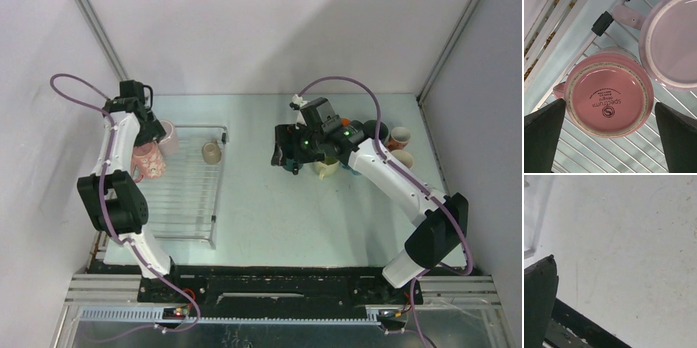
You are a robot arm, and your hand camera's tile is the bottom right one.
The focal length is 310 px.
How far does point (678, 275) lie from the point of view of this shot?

Roughly 373 mm from the viewpoint.

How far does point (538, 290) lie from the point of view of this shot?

Roughly 127 mm from the viewpoint.

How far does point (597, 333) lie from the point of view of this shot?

Roughly 464 mm from the viewpoint.

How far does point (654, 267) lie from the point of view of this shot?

Roughly 385 mm from the viewpoint.

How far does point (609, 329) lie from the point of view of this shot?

Roughly 449 mm from the viewpoint.

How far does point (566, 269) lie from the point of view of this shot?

Roughly 455 mm from the viewpoint.

